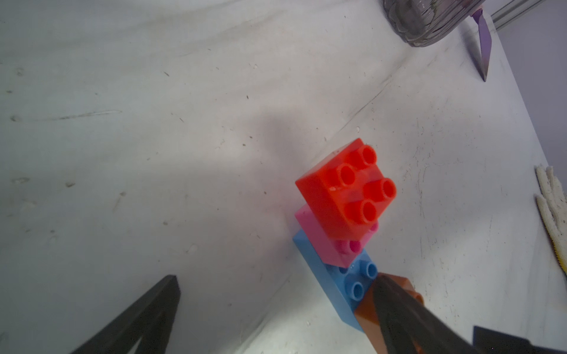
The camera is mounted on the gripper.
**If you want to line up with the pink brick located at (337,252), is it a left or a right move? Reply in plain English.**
The pink brick located at (337,252)? right.

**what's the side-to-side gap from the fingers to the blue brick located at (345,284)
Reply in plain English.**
Just about 3.9 cm right.

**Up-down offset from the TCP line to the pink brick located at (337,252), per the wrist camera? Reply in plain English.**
1.3 cm up in the tool frame.

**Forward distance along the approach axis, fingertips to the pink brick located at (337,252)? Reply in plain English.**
0.8 cm from the fingertips.

